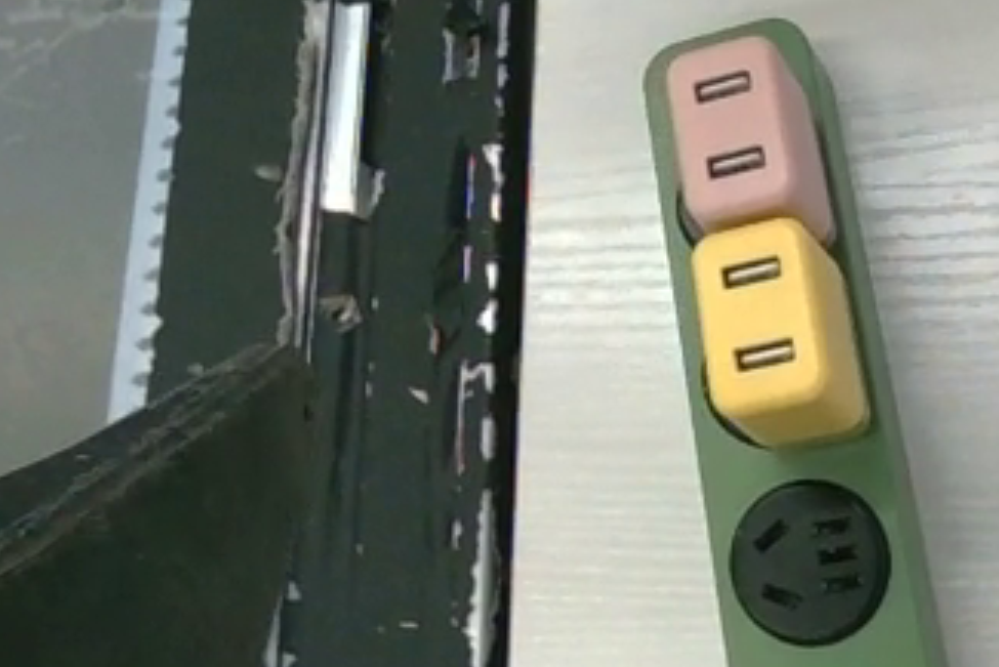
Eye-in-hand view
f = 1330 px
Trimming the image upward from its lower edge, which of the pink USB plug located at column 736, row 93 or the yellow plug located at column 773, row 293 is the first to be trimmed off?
the yellow plug

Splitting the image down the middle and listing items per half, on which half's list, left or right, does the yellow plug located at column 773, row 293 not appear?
left

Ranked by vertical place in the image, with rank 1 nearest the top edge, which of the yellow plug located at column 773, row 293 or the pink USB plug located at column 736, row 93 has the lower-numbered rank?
the pink USB plug

